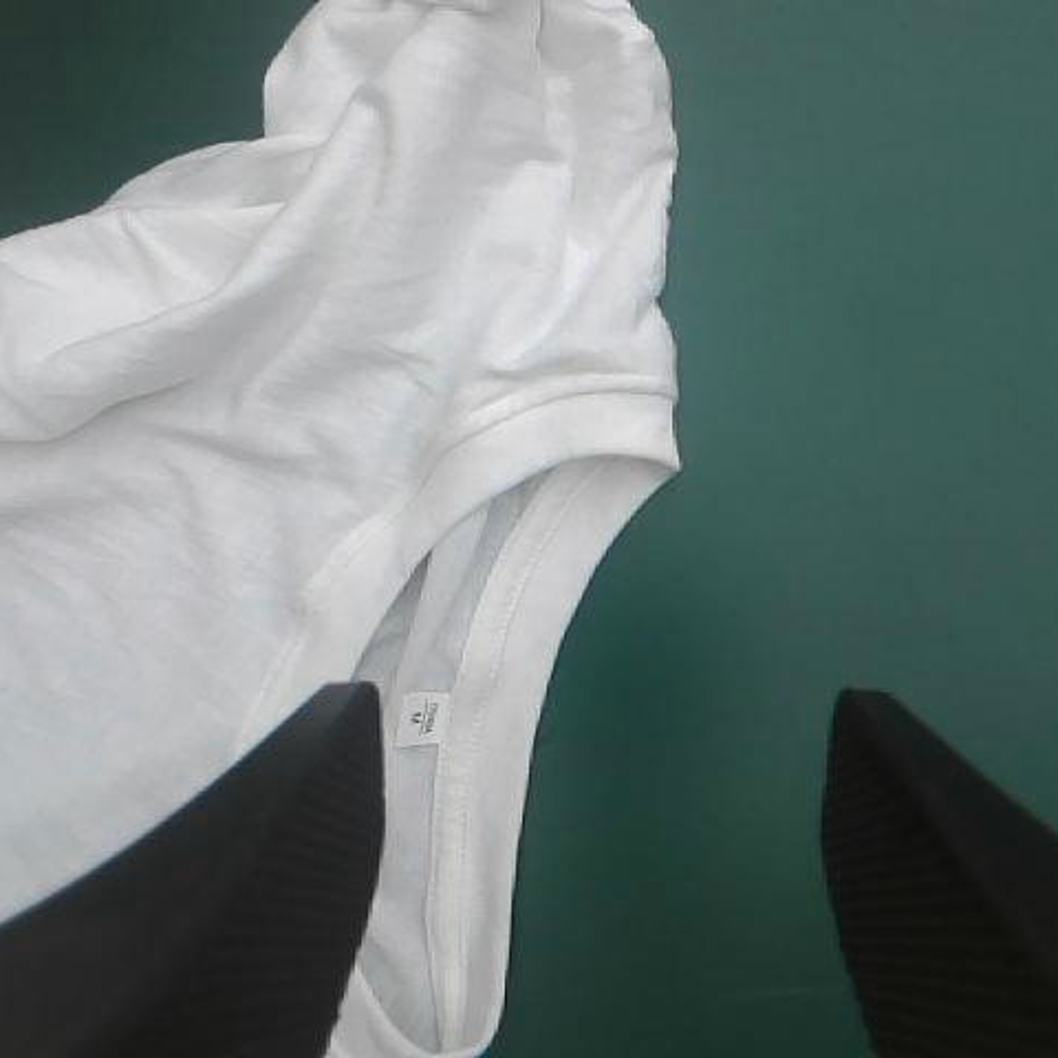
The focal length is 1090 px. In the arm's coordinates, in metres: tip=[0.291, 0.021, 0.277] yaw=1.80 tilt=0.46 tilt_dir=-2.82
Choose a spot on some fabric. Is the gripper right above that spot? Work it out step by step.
Fabric: pixel (303, 417)
Where the gripper would land: (624, 651)
Gap right in the image ≈ -0.097 m
Gap up in the image ≈ 0.067 m
Image right, in the arm's axes = (cos(yaw), sin(yaw)) = (cos(1.80), sin(1.80)) = (-0.227, 0.974)
Image up, in the arm's axes = (-sin(yaw), cos(yaw)) = (-0.974, -0.227)
Move = gap right · image right + gap up · image up = -0.097 · (-0.227, 0.974) + 0.067 · (-0.974, -0.227) = (-0.043, -0.110) m
Goal = tip + move = (0.291, 0.021) + (-0.043, -0.110) = (0.248, -0.089) m
Length of the move = √((-0.043)² + (-0.110)²) = 0.118 m
Lined up (within 0.02 m)? 0.118 ≥ 0.02, so no
